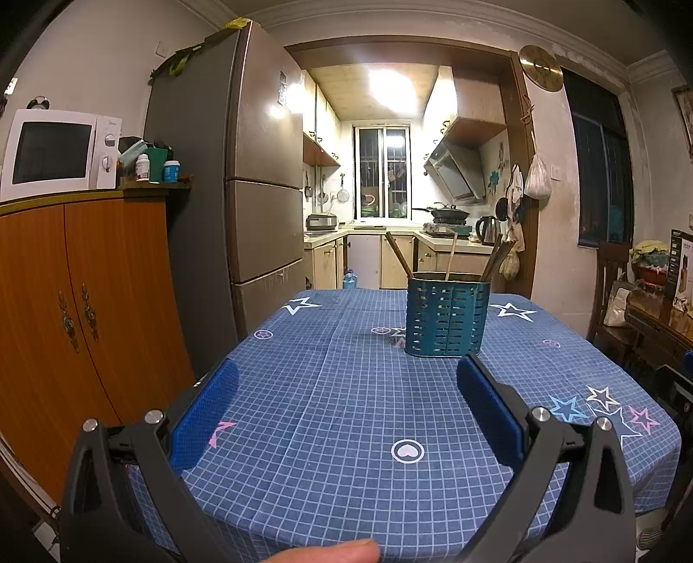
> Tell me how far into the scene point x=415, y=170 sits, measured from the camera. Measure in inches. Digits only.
129.8
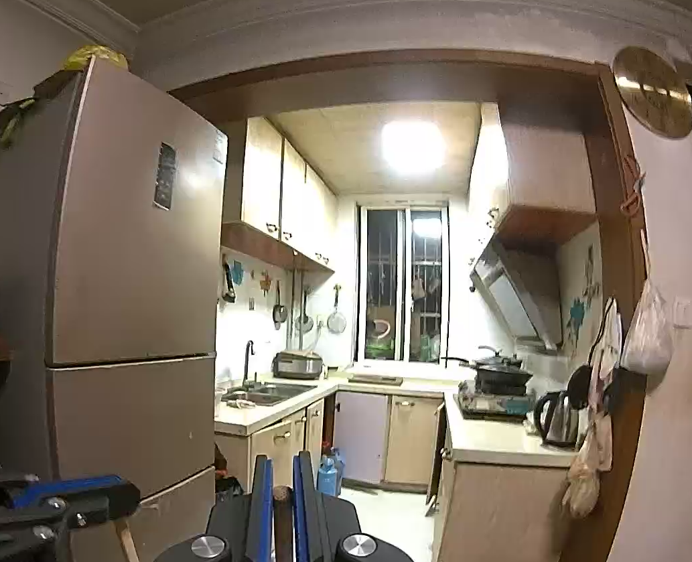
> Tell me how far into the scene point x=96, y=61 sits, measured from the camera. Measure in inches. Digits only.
28.2
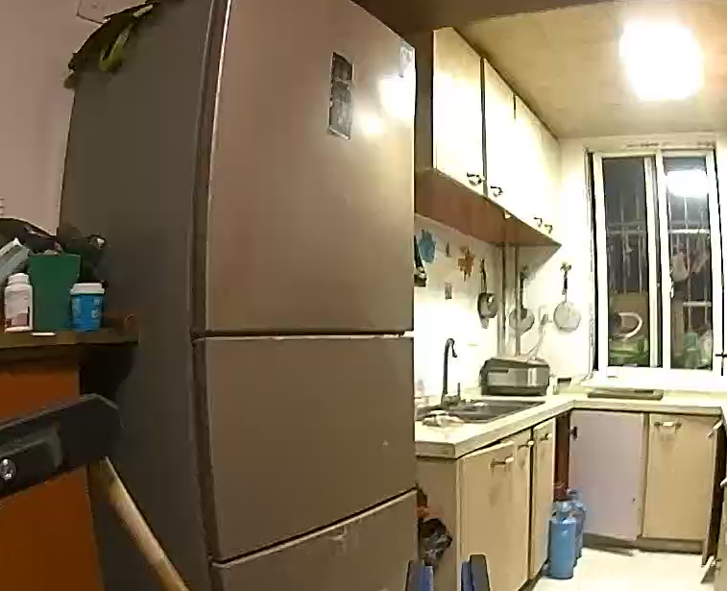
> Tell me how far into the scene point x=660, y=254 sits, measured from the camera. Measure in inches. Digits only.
125.4
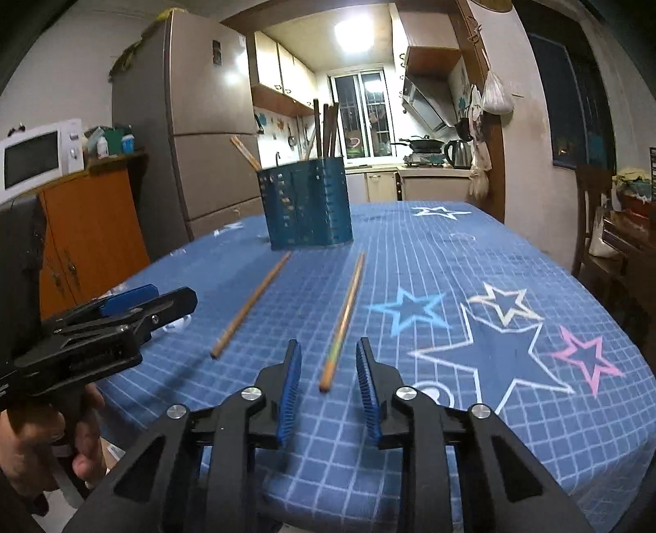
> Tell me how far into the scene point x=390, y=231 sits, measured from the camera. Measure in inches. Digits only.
17.3
